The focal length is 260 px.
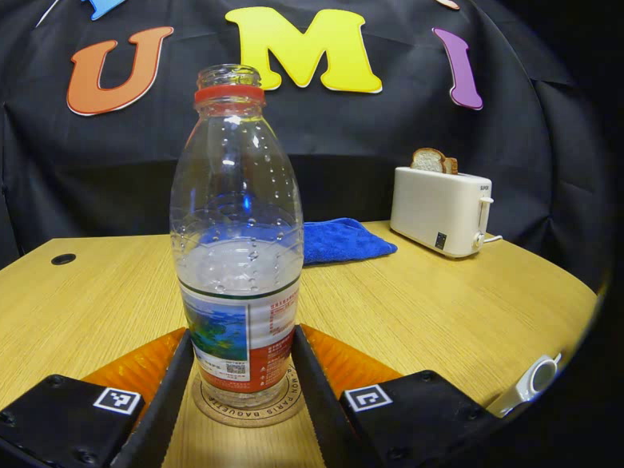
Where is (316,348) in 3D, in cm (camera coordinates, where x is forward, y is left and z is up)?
(11.7, -0.6, -6.5)

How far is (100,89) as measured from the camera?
33.0 centimetres

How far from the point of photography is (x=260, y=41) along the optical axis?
1.236 feet

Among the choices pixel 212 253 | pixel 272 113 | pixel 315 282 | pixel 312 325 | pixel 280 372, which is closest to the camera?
pixel 212 253

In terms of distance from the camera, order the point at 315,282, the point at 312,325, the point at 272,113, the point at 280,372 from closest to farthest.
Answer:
the point at 280,372, the point at 312,325, the point at 315,282, the point at 272,113

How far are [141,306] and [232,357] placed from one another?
0.653 ft

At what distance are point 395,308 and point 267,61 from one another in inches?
20.61

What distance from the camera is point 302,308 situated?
265mm

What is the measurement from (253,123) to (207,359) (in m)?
0.13

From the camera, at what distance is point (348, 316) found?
25.2 centimetres

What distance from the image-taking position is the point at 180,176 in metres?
0.09

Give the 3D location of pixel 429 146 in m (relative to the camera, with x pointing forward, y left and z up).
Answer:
(0.552, -0.304, 0.233)

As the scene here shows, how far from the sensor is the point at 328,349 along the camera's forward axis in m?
0.12

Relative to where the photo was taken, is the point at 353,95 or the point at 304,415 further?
the point at 353,95

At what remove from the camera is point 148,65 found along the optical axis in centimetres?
35.0

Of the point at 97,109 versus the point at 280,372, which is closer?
the point at 280,372

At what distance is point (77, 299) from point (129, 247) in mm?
202

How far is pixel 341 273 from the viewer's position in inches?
13.67

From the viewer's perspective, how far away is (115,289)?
24.8cm

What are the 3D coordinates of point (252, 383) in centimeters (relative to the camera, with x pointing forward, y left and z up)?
(11.2, 2.5, -9.1)

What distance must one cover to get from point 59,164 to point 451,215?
0.80m

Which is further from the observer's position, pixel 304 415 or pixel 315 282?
pixel 315 282

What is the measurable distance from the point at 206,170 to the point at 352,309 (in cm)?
23.2
